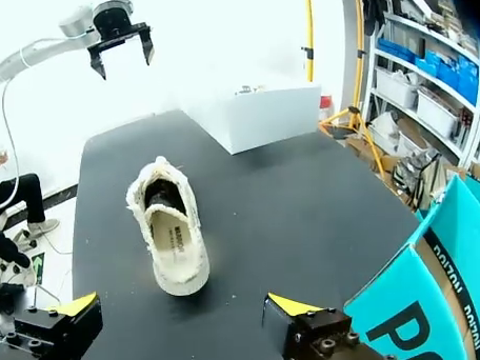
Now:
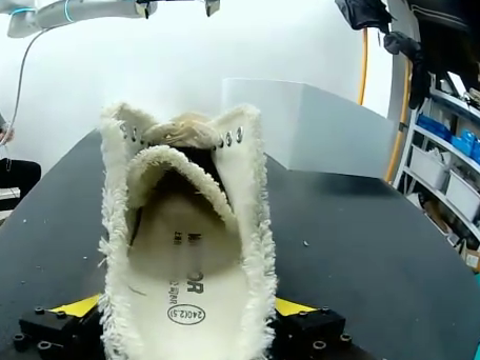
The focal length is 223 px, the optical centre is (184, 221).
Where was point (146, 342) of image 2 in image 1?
[170, 269]
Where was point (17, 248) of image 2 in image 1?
[95, 254]
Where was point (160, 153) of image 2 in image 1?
[153, 208]
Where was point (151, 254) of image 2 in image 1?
[162, 240]
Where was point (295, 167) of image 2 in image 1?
[237, 151]
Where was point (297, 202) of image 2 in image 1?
[235, 182]
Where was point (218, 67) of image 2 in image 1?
[170, 40]
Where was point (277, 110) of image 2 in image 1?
[218, 109]
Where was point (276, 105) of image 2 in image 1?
[217, 106]
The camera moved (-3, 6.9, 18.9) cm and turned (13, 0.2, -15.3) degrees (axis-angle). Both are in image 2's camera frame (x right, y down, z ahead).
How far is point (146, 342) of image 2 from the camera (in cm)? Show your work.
In image 1: (170, 269)
Lens distortion: too large to triangulate
Depth ≈ 8.1 cm
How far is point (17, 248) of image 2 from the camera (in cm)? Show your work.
In image 1: (95, 254)
Lens distortion: too large to triangulate
Depth ≈ 15.4 cm
